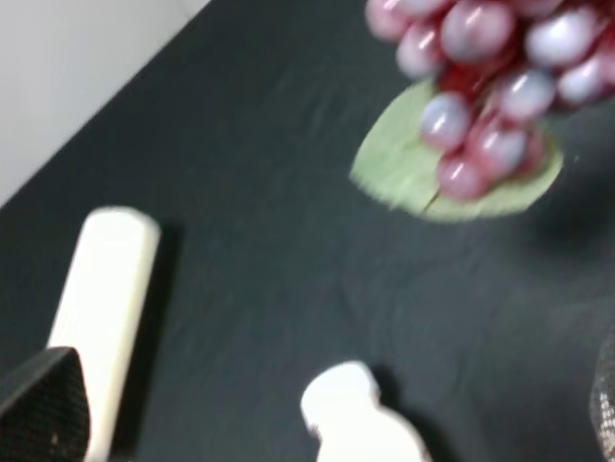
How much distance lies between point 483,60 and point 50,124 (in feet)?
1.448

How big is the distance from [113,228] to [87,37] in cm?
18.2

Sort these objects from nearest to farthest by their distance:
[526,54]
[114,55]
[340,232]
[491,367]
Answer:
[526,54] → [491,367] → [340,232] → [114,55]

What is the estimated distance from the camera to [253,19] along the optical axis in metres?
0.557

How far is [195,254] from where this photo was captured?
436 mm

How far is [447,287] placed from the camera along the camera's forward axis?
1.245ft

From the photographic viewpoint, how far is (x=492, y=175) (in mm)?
183

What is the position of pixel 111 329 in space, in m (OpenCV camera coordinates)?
(-0.122, 0.061, 0.387)

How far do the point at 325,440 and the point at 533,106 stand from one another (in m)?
0.205

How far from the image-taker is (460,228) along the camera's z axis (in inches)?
15.71

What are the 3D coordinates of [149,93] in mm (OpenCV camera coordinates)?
(-134, -117, 530)

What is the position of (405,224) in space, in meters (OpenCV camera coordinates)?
(0.066, -0.004, 0.412)

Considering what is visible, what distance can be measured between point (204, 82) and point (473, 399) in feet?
1.106

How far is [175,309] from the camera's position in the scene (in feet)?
1.360

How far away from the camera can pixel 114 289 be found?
0.404m

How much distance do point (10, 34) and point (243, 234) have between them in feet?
0.745

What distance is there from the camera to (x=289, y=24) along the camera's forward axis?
1.786 ft

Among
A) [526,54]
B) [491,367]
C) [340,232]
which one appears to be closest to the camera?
[526,54]

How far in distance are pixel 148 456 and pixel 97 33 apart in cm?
33.9

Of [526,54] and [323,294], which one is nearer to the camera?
[526,54]

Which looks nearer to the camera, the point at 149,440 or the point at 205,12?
the point at 149,440

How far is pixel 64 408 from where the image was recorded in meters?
0.098
